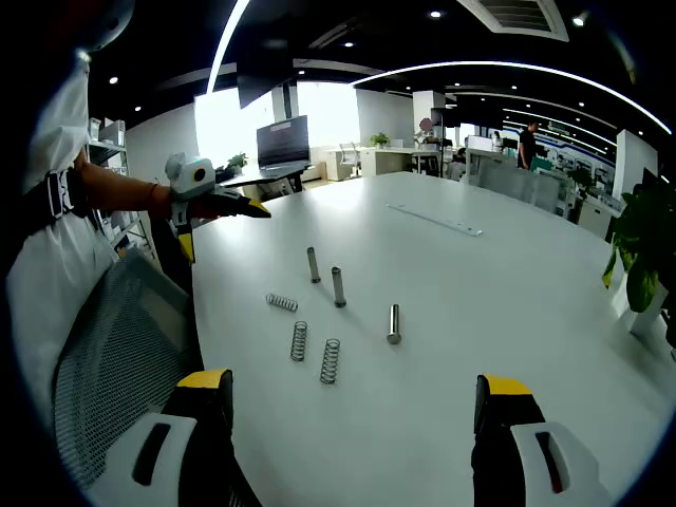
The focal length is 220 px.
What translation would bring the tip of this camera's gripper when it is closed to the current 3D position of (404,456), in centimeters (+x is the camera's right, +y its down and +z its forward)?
(4.3, 9.7, 1.2)

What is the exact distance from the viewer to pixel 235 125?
310.9 cm

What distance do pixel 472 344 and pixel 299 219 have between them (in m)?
0.540

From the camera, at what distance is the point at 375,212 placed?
61.6 cm

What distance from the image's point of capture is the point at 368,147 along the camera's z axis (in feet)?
15.205

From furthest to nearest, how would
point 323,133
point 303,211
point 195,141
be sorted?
point 323,133 > point 195,141 > point 303,211

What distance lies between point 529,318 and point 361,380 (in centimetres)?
25.7

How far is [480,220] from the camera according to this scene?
1.809 feet

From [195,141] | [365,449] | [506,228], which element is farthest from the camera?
[195,141]

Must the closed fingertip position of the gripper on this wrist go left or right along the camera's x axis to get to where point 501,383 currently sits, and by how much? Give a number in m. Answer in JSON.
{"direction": "right", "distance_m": 0.067}

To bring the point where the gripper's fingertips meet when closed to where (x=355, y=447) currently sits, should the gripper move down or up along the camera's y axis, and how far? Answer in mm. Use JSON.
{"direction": "down", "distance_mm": 91}

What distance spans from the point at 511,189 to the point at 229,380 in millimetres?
1218

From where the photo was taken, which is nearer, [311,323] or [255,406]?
[255,406]

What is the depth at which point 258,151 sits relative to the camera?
3.309 ft

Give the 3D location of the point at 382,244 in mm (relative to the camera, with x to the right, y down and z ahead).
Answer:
(71, -52, 453)

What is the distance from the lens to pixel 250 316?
298 millimetres

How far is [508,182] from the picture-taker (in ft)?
2.740

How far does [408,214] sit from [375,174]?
351.1cm

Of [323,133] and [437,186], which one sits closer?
[437,186]

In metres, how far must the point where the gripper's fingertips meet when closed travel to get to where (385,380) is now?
0.102

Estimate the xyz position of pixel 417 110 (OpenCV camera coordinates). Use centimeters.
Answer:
(183.2, -420.3, 459.4)

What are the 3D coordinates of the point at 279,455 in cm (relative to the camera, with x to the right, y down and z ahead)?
(-6.1, 16.5, 14.1)

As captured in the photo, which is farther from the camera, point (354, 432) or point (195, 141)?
point (195, 141)

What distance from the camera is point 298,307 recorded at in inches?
12.21

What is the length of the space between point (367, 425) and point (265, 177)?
89.5cm

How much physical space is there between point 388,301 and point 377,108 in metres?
5.866

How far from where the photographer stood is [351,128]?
14.524 feet
